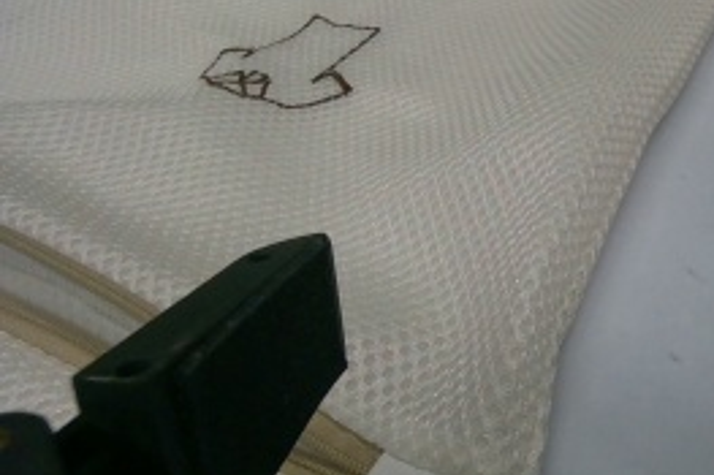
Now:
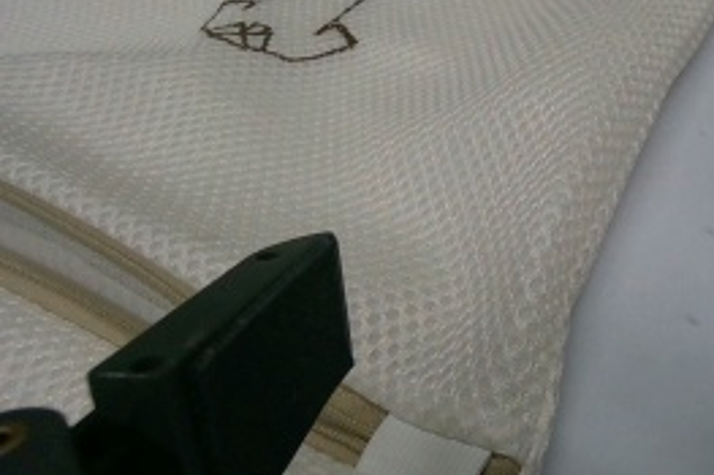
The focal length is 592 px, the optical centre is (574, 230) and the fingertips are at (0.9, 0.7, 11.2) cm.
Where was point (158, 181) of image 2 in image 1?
[159, 226]
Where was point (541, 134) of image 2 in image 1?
[530, 179]
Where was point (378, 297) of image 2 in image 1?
[374, 338]
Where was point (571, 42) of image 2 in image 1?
[558, 90]
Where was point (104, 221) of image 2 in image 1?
[109, 267]
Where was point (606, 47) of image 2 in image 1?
[591, 96]
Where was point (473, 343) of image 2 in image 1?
[465, 382]
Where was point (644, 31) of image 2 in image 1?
[626, 81]
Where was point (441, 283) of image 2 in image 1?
[434, 324]
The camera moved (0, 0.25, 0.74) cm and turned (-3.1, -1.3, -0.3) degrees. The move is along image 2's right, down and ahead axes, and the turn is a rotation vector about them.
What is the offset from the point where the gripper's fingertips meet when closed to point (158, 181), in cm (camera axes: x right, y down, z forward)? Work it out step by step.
In image 1: (159, 226)
Lens distortion: small
Corrected for the turn = (159, 226) rotated by (3.1, 1.3, 0.3) degrees = (178, 192)
Parallax in x = 178 - 158 = 20 px
Pixels from centre = 178 - 574 = -396 px
Depth = (focal length * move right - pixels from centre * move ahead) / parallax = (592 * 0 - (-396) * 0.74) / 20 = (0 - (-293.04)) / 20 = 293.04 / 20 = 14.7 cm
Right of the camera = (x - centre x) * depth / focal length = (158 - 574) * 14.7 / 592 = -10.3 cm
Down from the camera = (y - centre y) * depth / focal length = (181 - 230) * 14.7 / 592 = -1.2 cm
From the fingertips = (right, down, depth) - fingertips = (-10.3, -1.2, 14.7) - (0.9, 0.7, 11.2) = (-11.2, -1.9, 3.5) cm
Between the fingers? no
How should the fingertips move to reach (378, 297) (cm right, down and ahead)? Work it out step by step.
In image 1: (374, 338)
Lens distortion: small, but the shift is too small to rely on once the turn is undone
Estimated depth ≈ 12.8 cm
Right of the camera = (x - centre x) * depth / focal length = (378 - 574) * 12.8 / 592 = -4.2 cm
Down from the camera = (y - centre y) * depth / focal length = (297 - 230) * 12.8 / 592 = 1.4 cm
From the fingertips = (right, down, depth) - fingertips = (-4.2, 1.4, 12.8) - (0.9, 0.7, 11.2) = (-5.1, 0.7, 1.6) cm
Between the fingers? no
